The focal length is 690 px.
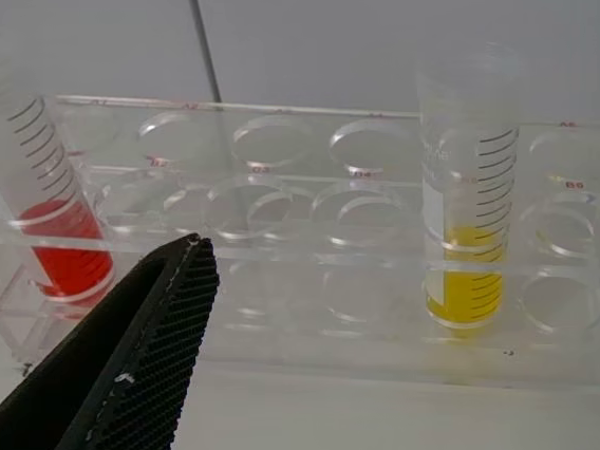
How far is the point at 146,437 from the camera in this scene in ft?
0.320

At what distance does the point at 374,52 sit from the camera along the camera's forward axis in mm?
366

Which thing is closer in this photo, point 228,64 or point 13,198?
point 13,198

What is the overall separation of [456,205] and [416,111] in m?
0.188

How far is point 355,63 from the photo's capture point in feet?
1.226

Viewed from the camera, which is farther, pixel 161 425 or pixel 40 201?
pixel 40 201

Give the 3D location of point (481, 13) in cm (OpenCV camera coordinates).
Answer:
(9.0, -10.5, 33.9)

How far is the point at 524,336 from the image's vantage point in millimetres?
250

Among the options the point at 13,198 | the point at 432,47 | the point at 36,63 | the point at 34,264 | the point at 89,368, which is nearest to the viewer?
the point at 89,368

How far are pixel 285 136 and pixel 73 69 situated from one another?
0.642 ft

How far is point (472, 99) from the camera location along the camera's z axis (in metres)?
0.184

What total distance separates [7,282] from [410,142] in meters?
0.157

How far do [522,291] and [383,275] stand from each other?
53mm

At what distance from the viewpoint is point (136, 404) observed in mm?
96

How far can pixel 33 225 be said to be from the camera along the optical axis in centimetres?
24.8

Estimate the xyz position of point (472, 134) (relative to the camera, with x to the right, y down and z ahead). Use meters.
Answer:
(0.048, -0.025, 0.189)

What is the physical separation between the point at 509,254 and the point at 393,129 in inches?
2.84

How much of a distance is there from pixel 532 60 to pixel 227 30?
15.9cm

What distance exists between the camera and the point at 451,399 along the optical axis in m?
0.251

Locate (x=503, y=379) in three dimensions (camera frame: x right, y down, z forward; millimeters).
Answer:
(78, 59, 253)

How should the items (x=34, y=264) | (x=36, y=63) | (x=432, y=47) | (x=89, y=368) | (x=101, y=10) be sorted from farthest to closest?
(x=36, y=63) → (x=101, y=10) → (x=432, y=47) → (x=34, y=264) → (x=89, y=368)

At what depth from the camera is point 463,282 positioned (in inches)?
8.80

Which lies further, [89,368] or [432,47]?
[432,47]
